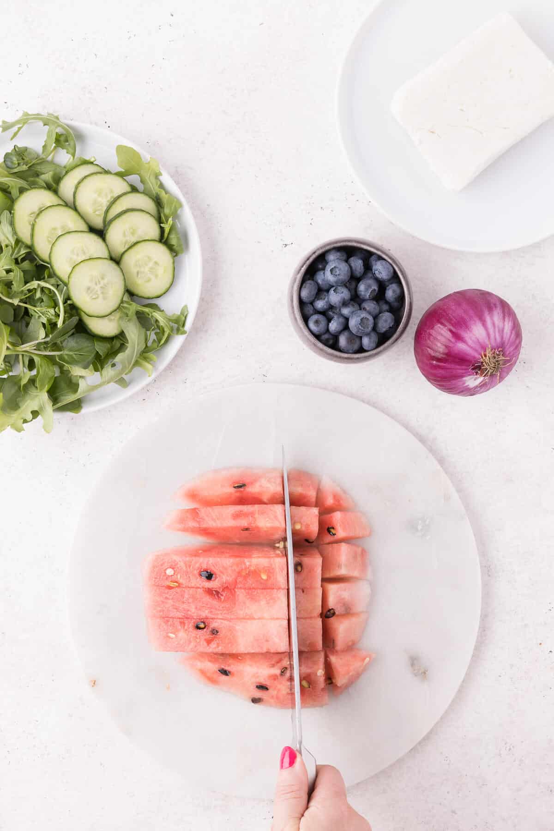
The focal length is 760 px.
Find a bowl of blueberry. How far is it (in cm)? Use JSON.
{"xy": [350, 300], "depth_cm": 55.4}
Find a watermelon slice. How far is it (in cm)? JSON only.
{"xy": [229, 602], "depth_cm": 58.5}
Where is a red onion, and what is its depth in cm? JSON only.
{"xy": [467, 342], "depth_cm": 54.9}
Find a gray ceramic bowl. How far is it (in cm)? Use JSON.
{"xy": [297, 301], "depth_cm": 56.6}
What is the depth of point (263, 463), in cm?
61.4
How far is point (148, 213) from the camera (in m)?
0.571
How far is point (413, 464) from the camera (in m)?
0.614
